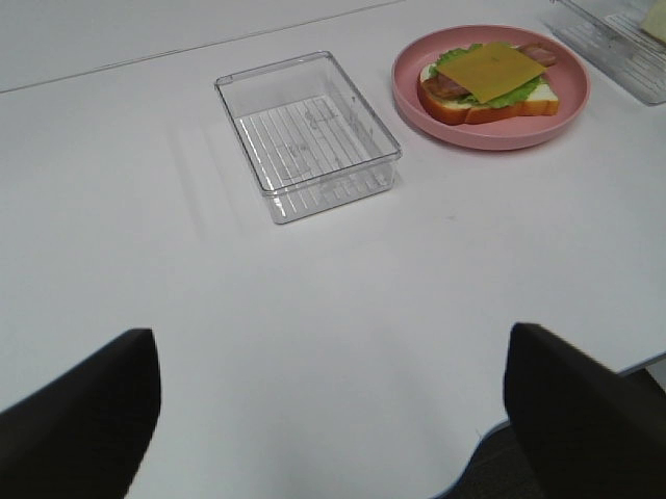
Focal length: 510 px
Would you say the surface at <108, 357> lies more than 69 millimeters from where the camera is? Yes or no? Yes
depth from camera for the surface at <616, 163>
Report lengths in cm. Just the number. 50.8
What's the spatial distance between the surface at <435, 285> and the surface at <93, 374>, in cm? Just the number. 35.6
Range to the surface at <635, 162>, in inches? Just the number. 20.0
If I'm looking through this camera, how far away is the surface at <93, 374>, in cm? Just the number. 9.3
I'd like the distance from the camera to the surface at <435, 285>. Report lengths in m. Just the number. 0.425
